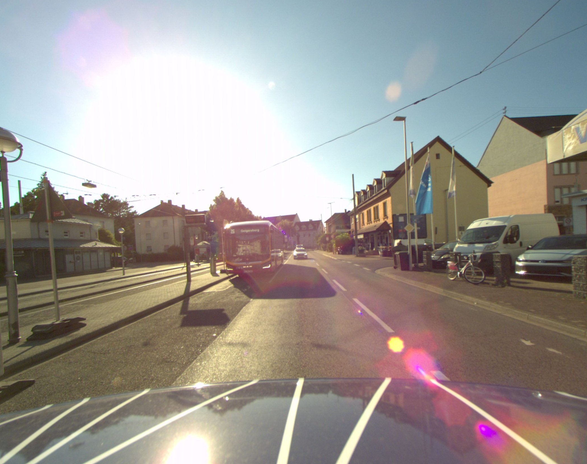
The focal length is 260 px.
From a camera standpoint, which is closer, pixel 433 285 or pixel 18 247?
pixel 433 285

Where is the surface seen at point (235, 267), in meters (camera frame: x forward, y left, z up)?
(13.92, 3.09, -1.96)

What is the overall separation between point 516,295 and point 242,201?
66.7 m

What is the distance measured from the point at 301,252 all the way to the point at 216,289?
2315 centimetres

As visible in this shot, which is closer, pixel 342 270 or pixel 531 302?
pixel 531 302

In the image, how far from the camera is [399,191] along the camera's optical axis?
28.7 m

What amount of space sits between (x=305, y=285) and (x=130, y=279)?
551 inches

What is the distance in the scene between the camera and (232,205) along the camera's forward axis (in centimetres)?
5944

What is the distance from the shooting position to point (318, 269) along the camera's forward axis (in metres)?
17.9

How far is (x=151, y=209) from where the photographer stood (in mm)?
62520

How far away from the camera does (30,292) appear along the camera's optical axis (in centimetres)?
1365

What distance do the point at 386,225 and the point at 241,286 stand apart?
22522mm

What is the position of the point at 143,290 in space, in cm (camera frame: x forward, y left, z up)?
(1232, 709, -280)

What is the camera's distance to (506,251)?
9.90 metres

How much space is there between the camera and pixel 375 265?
801 inches

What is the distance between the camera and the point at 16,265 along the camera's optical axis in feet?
76.3

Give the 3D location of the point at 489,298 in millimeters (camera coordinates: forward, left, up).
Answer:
(6925, -5523, -1854)

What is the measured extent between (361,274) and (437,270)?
4.00 metres

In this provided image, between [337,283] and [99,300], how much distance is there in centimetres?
972

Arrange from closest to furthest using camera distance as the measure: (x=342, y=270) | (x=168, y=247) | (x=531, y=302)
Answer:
(x=531, y=302) < (x=342, y=270) < (x=168, y=247)

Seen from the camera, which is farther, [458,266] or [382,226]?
[382,226]

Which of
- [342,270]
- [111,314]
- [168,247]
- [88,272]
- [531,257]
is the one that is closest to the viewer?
[111,314]

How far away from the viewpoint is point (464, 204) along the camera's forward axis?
28.6 meters
